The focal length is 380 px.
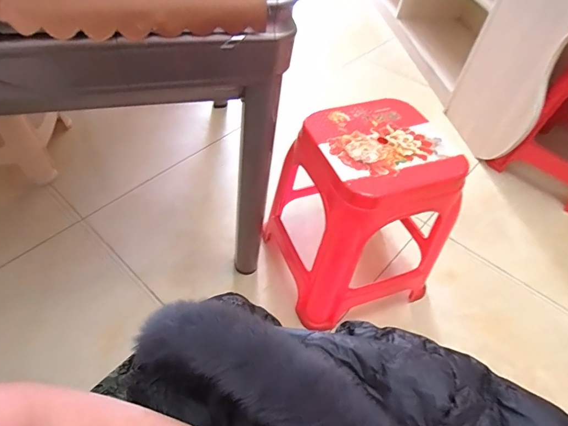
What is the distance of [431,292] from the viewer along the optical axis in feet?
3.797

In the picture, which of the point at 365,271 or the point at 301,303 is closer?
the point at 301,303

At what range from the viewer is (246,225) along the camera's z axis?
0.953m

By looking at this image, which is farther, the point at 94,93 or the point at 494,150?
the point at 494,150

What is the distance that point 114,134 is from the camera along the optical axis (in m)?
1.475

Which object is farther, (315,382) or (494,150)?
(494,150)

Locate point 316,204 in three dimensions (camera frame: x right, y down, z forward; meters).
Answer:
(0.102, -0.027, 1.230)

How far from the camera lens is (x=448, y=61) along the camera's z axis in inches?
90.86

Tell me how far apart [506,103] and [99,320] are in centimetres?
149.6

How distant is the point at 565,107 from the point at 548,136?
12.8cm

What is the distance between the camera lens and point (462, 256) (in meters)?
1.134

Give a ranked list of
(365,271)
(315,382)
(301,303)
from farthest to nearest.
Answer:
(365,271), (301,303), (315,382)

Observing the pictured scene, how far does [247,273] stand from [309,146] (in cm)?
44.4

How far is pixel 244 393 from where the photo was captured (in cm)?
36.0

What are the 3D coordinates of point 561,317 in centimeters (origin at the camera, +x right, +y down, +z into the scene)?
(73.0, 27.5, 105.3)

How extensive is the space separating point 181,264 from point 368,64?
1.518 metres

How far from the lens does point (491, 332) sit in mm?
1086

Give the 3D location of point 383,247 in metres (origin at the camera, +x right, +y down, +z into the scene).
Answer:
(0.307, 0.109, 1.200)

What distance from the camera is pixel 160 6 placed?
0.508m

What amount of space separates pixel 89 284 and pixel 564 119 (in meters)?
1.941

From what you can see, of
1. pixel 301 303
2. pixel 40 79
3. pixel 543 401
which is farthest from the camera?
pixel 301 303

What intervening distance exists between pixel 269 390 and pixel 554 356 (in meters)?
1.002

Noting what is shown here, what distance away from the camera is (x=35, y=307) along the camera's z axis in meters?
0.991
